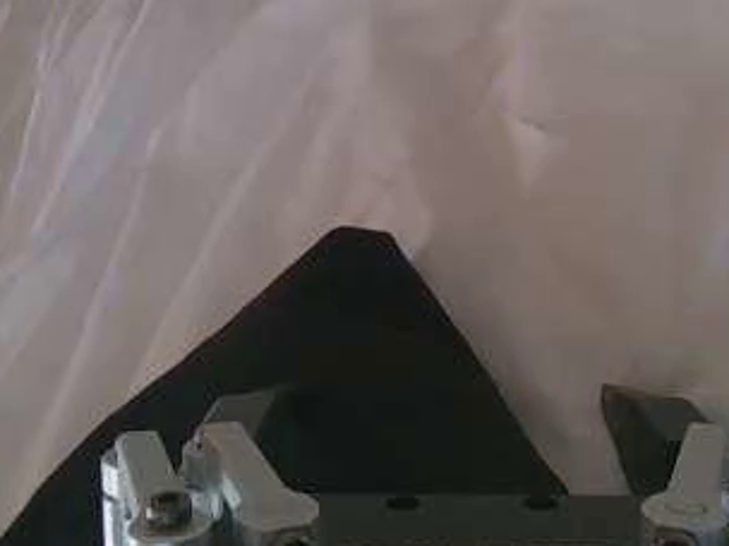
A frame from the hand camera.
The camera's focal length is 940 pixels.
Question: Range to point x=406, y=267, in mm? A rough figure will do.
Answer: It's 265 millimeters away.

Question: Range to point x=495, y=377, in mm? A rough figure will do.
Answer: It's 243 millimeters away.

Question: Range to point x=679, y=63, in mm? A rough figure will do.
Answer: It's 250 millimeters away.

